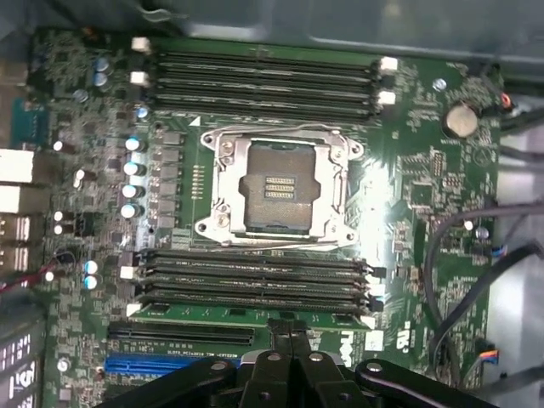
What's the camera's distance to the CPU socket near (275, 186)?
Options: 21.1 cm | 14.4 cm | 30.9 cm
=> 21.1 cm
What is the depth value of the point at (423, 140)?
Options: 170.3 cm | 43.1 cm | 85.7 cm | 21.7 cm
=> 21.7 cm
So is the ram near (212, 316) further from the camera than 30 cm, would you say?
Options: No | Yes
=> No
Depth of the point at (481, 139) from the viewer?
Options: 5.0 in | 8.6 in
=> 8.6 in
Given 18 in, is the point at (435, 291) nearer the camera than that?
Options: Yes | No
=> Yes
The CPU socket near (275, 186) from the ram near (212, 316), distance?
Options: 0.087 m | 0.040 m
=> 0.087 m
